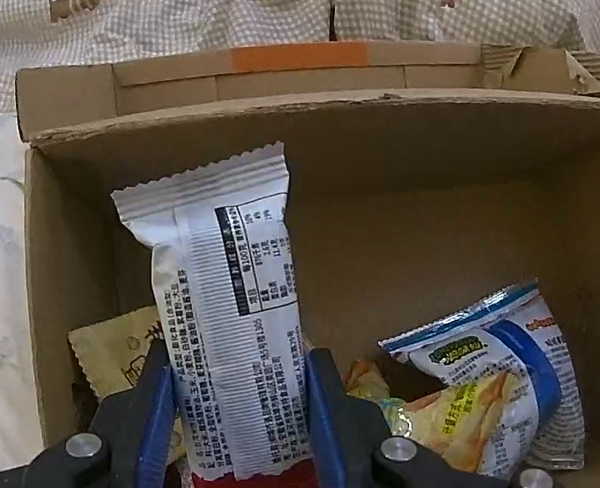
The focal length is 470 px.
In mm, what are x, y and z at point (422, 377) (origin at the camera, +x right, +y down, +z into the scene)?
(63, 66, 223)

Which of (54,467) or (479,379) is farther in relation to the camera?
(479,379)

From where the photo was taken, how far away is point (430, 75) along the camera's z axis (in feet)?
1.096

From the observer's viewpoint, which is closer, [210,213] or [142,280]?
[210,213]

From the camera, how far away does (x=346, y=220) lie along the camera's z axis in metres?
0.249

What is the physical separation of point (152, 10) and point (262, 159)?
42.2 centimetres

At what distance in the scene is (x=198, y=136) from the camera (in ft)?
0.503

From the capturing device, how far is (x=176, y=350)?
4.12 inches

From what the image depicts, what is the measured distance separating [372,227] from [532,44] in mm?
259

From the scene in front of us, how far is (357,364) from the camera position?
0.231m

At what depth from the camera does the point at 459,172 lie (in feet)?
0.776

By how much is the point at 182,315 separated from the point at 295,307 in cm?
2.7

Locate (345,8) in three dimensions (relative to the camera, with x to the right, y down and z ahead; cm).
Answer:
(4.7, -21.4, 38.8)

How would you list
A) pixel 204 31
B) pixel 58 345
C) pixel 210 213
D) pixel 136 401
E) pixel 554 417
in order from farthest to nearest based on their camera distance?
pixel 204 31
pixel 554 417
pixel 58 345
pixel 210 213
pixel 136 401

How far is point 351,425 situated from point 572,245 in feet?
0.785

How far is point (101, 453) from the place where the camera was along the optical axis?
0.071 m

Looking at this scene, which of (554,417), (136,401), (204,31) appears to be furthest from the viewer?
(204,31)

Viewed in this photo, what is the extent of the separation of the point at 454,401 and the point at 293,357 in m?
0.092

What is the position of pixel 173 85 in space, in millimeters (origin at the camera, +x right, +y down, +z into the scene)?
(-85, -110, 301)

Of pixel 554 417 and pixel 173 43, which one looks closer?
pixel 554 417

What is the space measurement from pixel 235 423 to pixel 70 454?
0.143 feet

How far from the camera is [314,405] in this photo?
99mm

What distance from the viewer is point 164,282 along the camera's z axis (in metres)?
0.106
